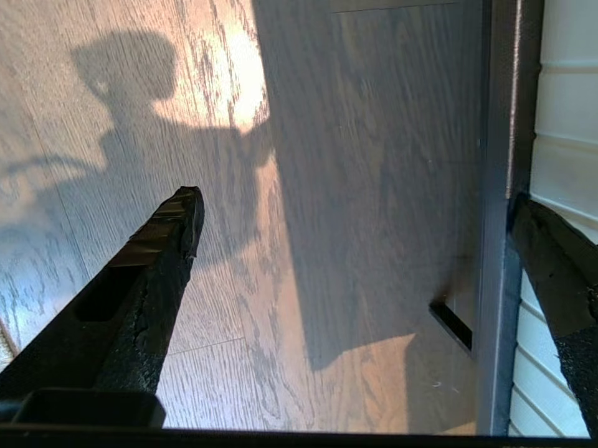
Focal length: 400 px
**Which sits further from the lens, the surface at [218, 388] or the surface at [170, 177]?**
The surface at [218, 388].

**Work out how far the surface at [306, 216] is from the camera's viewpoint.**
~409 millimeters.

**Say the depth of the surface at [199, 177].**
~377 millimeters.

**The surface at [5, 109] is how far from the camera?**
~333 millimeters.

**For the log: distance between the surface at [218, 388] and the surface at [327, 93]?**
~348 millimeters.

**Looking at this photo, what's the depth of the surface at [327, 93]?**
~369 millimeters.

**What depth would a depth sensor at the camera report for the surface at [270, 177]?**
~388 millimeters.

